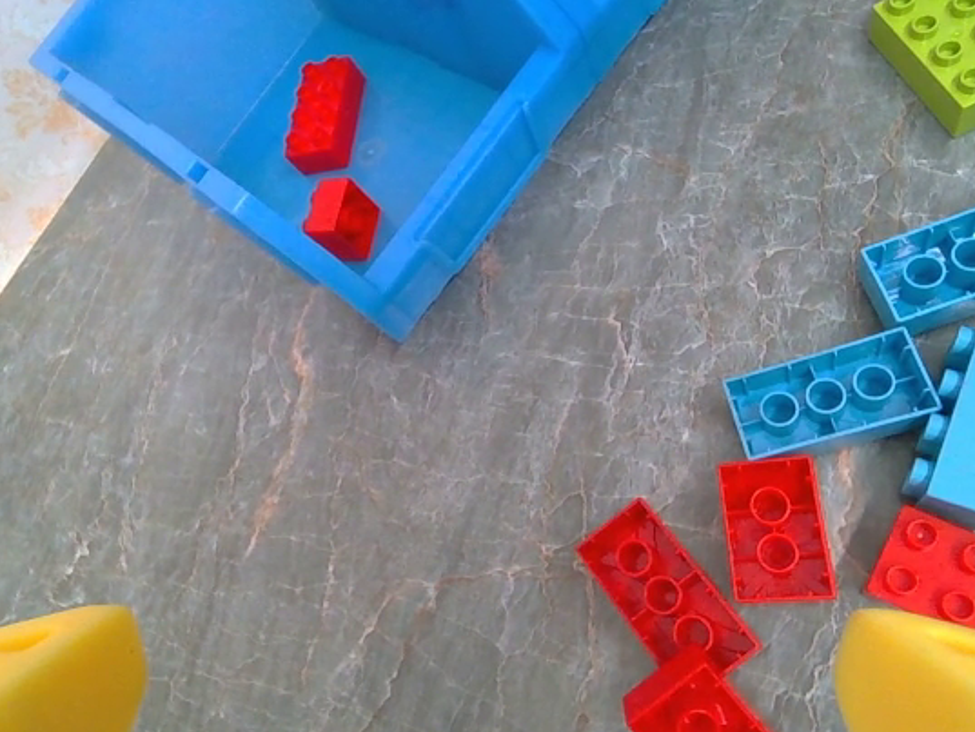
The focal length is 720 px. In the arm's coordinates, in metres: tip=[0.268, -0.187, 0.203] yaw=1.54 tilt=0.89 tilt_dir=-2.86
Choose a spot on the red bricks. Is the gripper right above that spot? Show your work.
Red bricks: at (669, 582)
Spot straight below the gripper: (670, 653)
Error right in the image ~ 0.000 m
Error up in the image ~ 0.024 m
Image right, in the arm's axes = (cos(yaw), sin(yaw)) = (cos(1.54), sin(1.54)) = (0.031, 1.000)
Image up, in the arm's axes = (-sin(yaw), cos(yaw)) = (-1.000, 0.031)
Move = error right * image right + error up * image up = 0.000 * (0.031, 1.000) + 0.024 * (-1.000, 0.031) = (-0.024, 0.001) m
Goal = tip + move = (0.268, -0.187) + (-0.024, 0.001) = (0.244, -0.186) m
Length of the move = sqrt((-0.024)**2 + 0.001**2) = 0.024 m
Lined up (within 0.02 m)? 0.024 >= 0.02, so no
